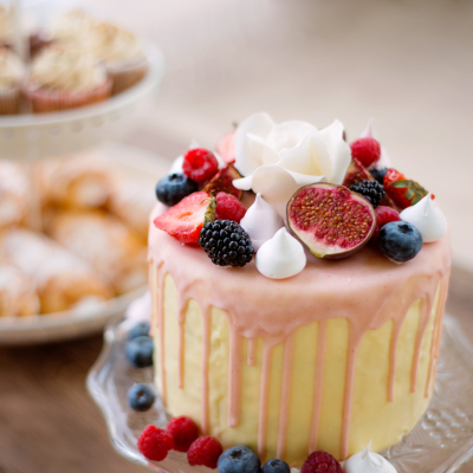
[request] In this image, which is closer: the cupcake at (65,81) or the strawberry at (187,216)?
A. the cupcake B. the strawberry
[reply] B
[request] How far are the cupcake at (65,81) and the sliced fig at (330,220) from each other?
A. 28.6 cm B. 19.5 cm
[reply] A
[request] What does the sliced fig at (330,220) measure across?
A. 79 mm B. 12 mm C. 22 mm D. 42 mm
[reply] D
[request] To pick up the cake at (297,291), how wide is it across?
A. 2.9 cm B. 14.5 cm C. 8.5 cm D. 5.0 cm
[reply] B
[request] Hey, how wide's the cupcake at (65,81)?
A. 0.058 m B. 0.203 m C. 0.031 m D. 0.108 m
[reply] A
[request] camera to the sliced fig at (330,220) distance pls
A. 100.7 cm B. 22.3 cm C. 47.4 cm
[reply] C
